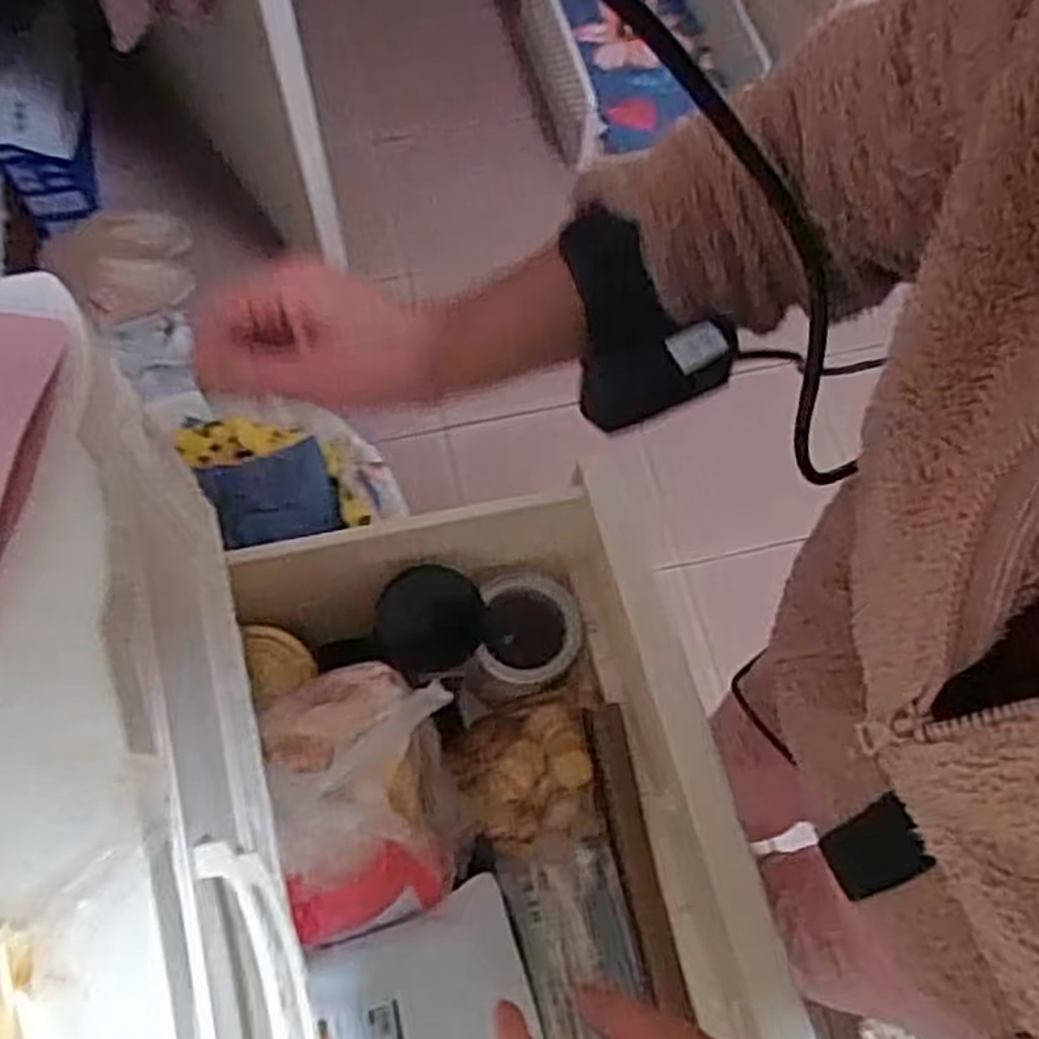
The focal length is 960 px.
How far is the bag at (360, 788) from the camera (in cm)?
58.6
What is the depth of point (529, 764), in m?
0.655
